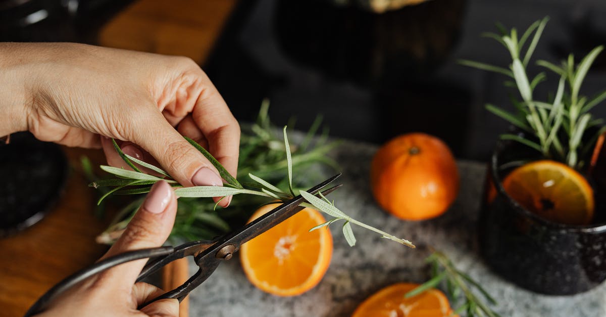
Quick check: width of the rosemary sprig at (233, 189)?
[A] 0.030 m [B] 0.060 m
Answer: B
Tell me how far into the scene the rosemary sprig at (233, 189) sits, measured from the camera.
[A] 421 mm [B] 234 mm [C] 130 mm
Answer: A
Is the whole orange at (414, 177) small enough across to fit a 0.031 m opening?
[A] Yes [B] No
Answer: B
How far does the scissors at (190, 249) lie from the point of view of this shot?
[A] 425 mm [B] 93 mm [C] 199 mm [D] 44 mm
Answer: A
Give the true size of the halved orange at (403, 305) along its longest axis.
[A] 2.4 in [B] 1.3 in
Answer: A
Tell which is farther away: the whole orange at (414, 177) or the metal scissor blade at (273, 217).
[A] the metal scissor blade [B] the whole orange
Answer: B
